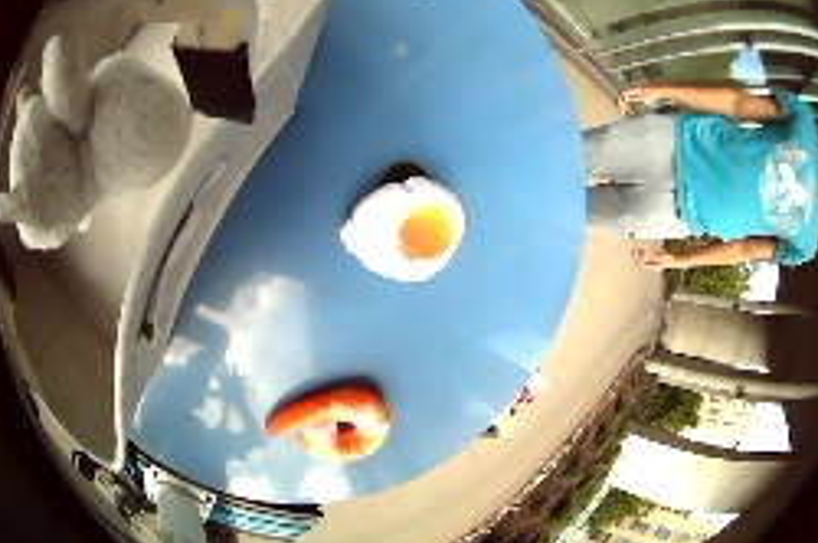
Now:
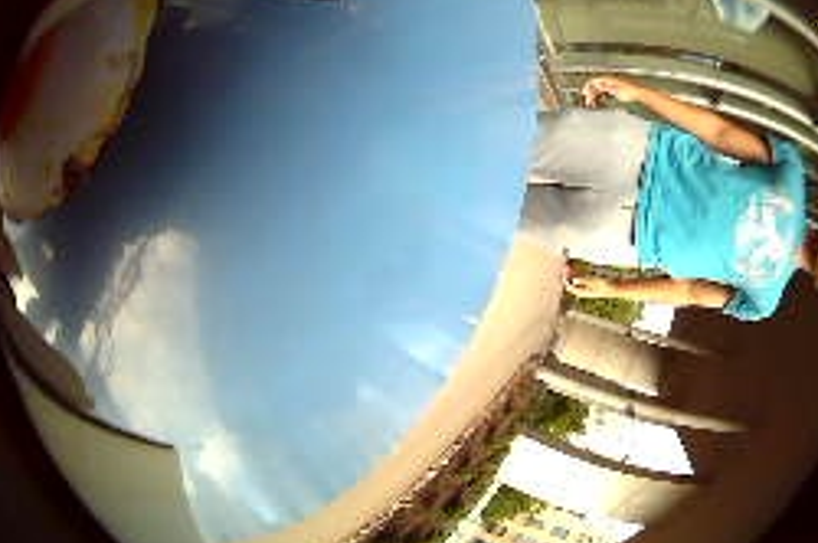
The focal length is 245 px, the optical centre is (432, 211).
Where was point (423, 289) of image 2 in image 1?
[532, 272]
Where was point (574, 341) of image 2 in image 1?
[682, 327]
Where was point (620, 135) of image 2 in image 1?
[652, 135]
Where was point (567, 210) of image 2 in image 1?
[625, 203]
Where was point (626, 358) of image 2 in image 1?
[736, 336]
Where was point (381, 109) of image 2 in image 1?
[502, 196]
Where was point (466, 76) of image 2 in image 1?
[531, 158]
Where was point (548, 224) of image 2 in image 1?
[612, 216]
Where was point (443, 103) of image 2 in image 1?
[524, 179]
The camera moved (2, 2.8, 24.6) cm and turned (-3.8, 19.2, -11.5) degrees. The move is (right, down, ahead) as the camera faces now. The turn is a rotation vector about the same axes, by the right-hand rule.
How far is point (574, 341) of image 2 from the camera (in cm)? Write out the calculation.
Match in image 1: (682, 327)
Lens distortion: too large to triangulate
Depth by eye ≈ 663.2 cm
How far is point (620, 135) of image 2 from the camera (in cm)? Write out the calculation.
Match in image 1: (652, 135)
Lens distortion: too large to triangulate
Depth by eye ≈ 46.4 cm
